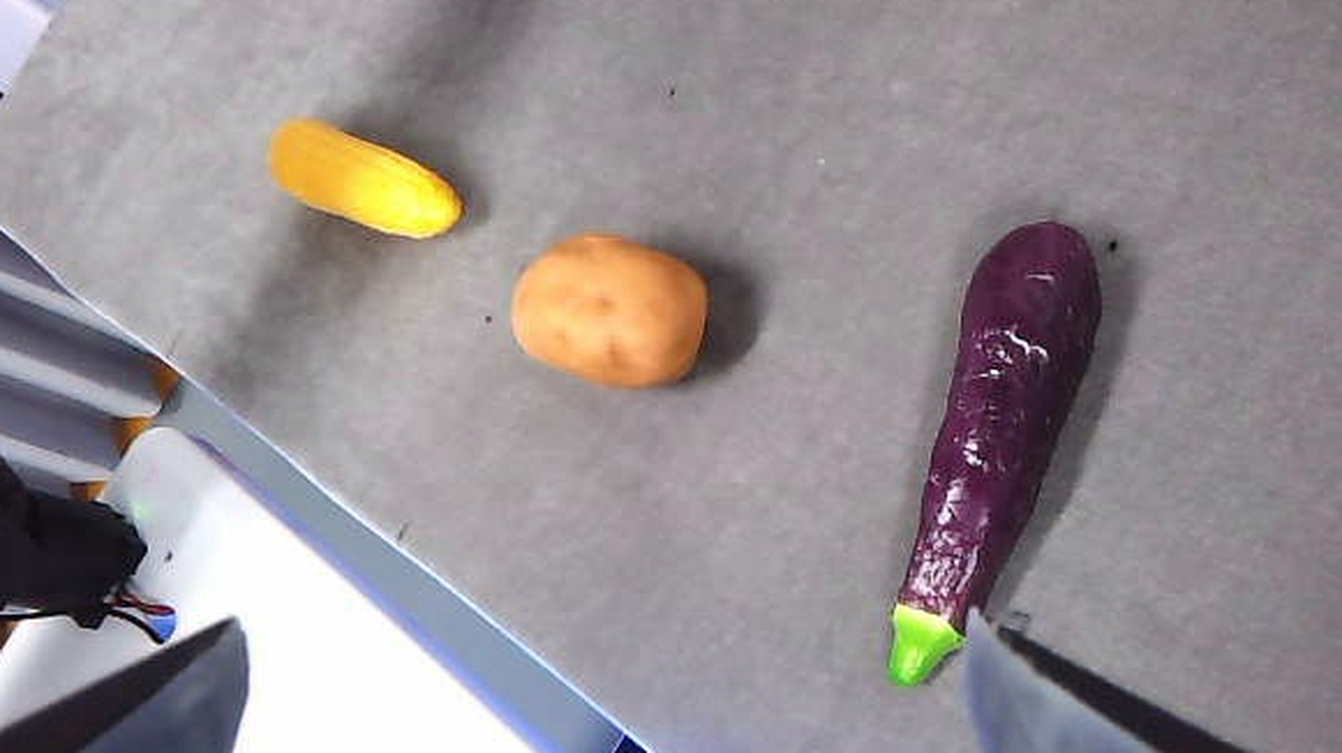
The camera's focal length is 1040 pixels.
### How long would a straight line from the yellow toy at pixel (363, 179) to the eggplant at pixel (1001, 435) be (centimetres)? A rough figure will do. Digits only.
34

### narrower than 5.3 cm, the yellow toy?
Yes

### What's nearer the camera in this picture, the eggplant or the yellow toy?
eggplant

